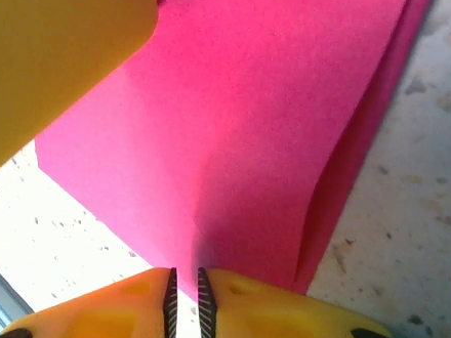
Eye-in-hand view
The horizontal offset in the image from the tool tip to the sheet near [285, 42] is 0.014 meters right.
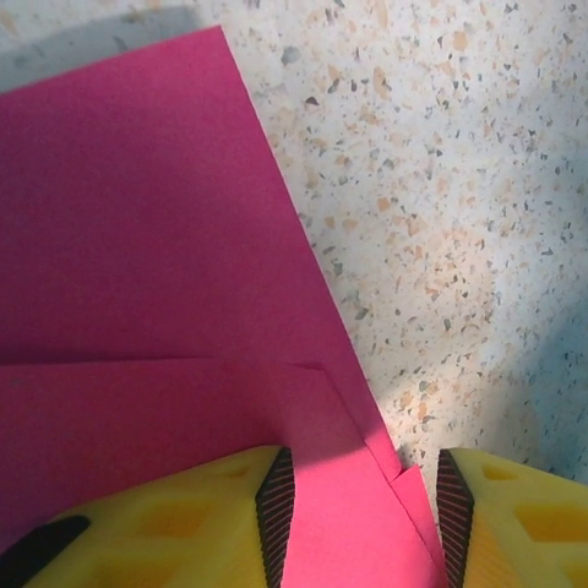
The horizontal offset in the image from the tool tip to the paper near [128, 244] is 0.035 meters left.
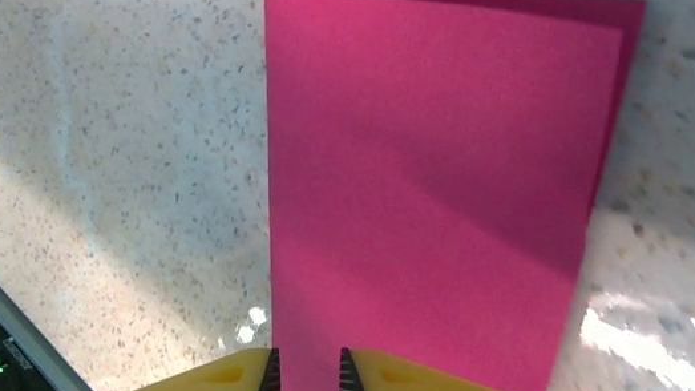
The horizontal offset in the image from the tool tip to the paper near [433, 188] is 0.030 meters right.
